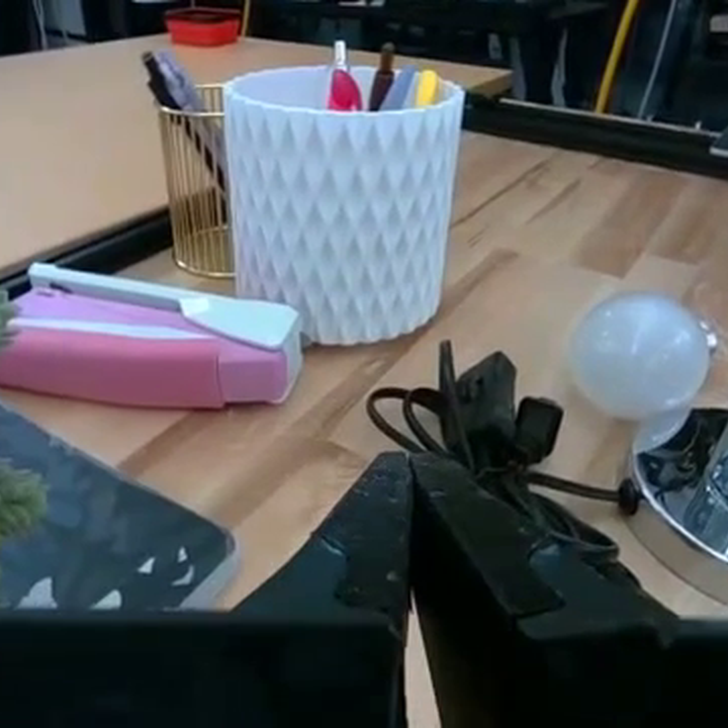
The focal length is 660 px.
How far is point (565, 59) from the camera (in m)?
2.358
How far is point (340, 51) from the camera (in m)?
0.352
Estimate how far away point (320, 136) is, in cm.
28.4
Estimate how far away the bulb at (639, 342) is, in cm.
29.6
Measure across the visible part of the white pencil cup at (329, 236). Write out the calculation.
Actual span ~ 11.3 cm
Edges: (319, 342), (342, 113)
Span in the image = sqrt((342 - 319)**2 + (342 - 113)**2) = 230 px
